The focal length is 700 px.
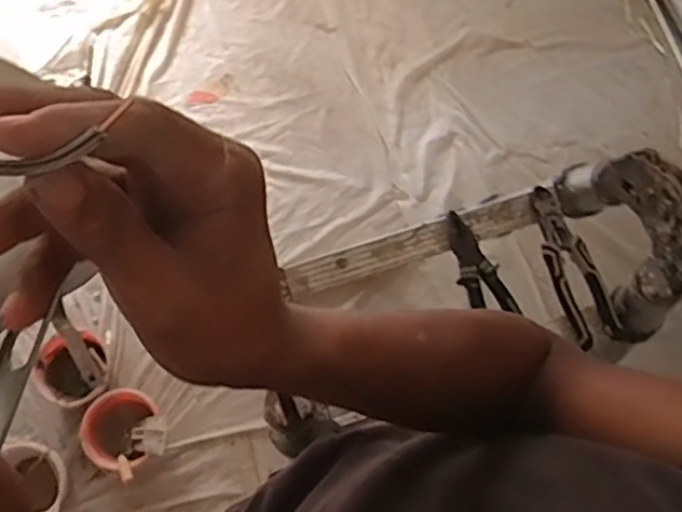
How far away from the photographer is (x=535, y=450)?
0.383 m

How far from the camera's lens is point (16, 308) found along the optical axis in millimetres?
219

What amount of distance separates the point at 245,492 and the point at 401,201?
1114 mm

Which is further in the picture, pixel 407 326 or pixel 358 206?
pixel 358 206

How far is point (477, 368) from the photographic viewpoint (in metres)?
0.408

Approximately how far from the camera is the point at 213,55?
8.934 ft

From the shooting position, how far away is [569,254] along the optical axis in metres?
0.775

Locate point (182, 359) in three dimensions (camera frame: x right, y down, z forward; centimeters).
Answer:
(-5.5, 3.6, 24.4)

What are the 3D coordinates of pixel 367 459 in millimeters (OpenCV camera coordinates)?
(20, 153, 528)

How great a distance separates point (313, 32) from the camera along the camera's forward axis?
8.593 feet

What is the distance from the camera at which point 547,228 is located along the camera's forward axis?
0.785m

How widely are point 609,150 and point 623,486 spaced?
2.542m

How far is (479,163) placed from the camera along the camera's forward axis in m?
2.615

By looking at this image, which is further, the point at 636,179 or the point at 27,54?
the point at 27,54

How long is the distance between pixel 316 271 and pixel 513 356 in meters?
0.377

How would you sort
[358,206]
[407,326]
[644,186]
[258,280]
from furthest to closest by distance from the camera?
[358,206], [644,186], [407,326], [258,280]

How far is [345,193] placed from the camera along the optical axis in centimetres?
247.2

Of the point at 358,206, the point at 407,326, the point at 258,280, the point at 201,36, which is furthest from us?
the point at 201,36

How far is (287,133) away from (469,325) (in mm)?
2279

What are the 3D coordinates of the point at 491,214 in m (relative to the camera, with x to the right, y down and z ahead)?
(0.172, -0.047, 0.801)

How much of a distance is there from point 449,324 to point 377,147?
2287 mm

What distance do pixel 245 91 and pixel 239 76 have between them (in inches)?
2.35

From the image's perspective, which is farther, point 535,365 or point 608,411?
point 535,365
